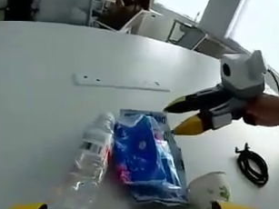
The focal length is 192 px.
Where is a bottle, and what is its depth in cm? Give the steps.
Location: (86, 163)
Edge pixels: (76, 155), (106, 168)
Size in pixels = sqrt((106 - 76)^2 + (168 - 155)^2) = 33 px
Actual size: about 4.3 cm
Distance from the camera = focal length * actual size / size in pixels = 192 * 4.3 / 33 = 25.0 cm
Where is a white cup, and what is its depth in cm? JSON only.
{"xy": [208, 195], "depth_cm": 25.5}
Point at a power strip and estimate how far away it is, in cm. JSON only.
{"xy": [119, 82], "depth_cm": 53.3}
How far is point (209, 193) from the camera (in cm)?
25.5
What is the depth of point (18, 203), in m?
0.205
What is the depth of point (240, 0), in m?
2.111
